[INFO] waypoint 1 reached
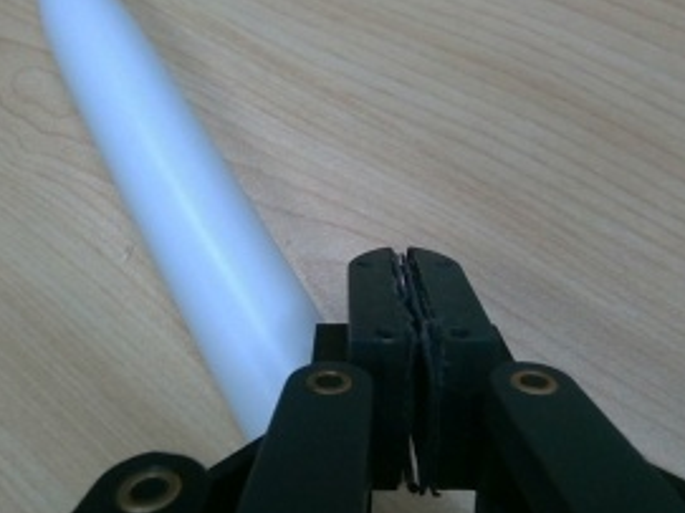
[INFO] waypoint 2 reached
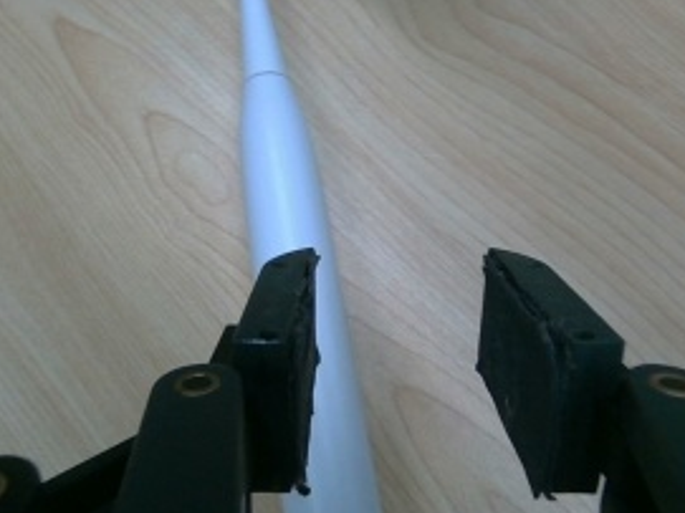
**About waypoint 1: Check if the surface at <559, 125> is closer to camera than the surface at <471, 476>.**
nope

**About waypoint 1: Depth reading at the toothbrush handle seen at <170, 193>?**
129 millimetres.

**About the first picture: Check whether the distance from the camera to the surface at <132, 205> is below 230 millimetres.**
yep

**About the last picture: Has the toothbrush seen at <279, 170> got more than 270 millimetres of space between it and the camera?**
nope

